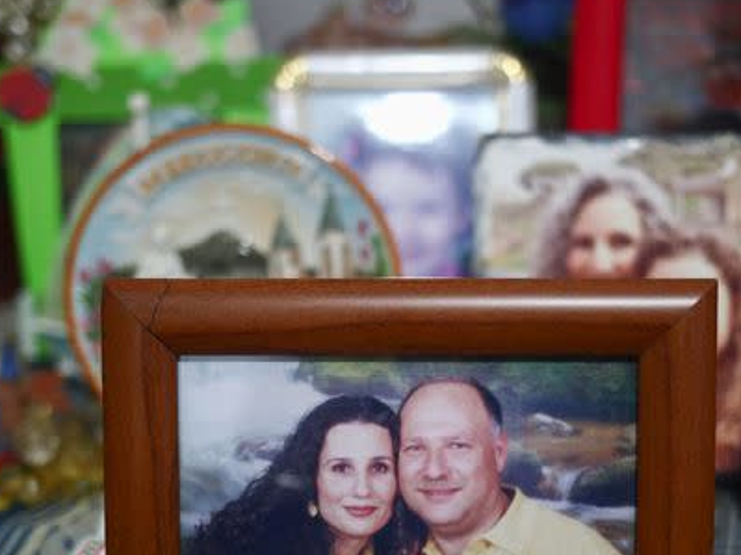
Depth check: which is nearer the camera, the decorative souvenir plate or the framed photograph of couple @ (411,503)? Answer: the framed photograph of couple
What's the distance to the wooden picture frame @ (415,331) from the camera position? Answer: about 664 millimeters
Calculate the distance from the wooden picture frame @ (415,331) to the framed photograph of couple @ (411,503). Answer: about 57 millimeters
